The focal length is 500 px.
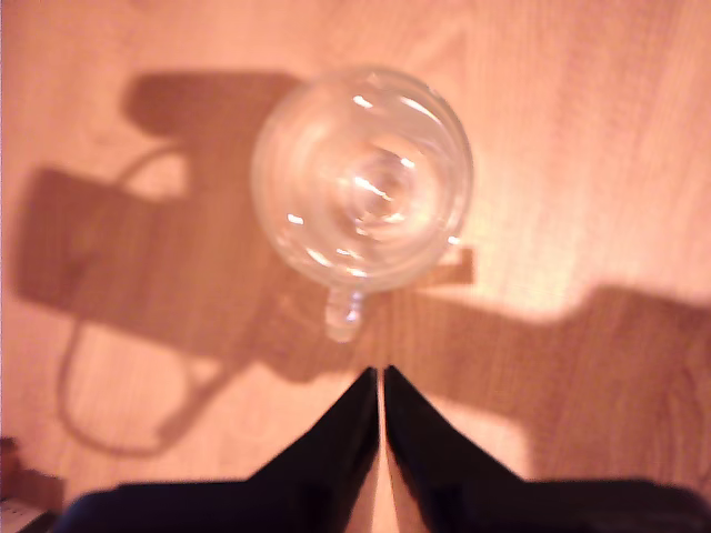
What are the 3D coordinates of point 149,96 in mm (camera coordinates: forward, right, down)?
(264, -114, -95)

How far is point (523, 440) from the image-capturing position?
0.263 metres

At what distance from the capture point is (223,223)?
0.876ft

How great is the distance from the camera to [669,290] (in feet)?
0.809

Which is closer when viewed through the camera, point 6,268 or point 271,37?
point 271,37

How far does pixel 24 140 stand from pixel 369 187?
0.190 m

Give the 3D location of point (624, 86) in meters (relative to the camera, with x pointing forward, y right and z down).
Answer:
(0.238, 0.121, -0.090)

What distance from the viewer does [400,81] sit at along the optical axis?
249 millimetres

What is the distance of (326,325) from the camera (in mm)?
267

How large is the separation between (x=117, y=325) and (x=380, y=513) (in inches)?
7.02

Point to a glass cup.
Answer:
[362,177]

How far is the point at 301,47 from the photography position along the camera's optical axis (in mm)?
252

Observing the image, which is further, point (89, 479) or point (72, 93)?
point (89, 479)

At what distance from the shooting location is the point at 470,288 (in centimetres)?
25.6

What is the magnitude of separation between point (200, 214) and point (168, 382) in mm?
95

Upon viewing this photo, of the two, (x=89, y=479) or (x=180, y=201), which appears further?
(x=89, y=479)

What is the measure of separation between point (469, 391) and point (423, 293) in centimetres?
5.7

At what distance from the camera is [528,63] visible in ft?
0.793
